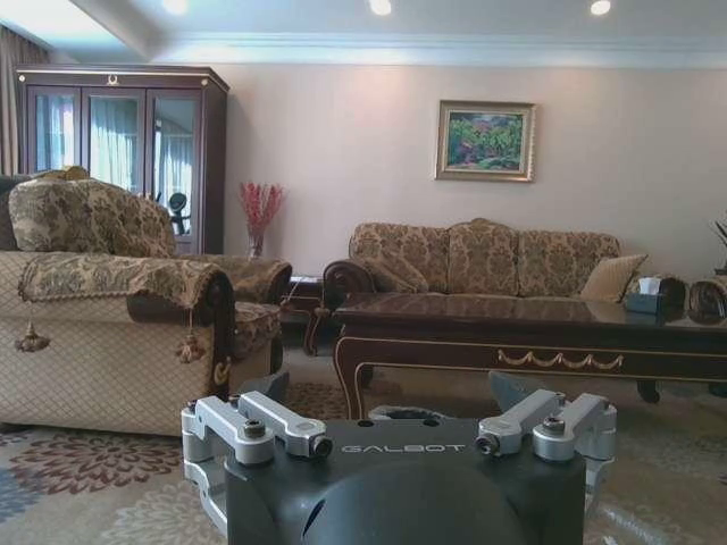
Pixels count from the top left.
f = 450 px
How far back from the lens is pixel (678, 466)?
About 1.59 meters
distance from camera to pixel (90, 243)?
About 1.69 meters
Distance of pixel (678, 466) relative to pixel (653, 443)?
About 0.20 meters
is the camera less than 0.96 meters away from pixel (653, 443)
True or false?
False
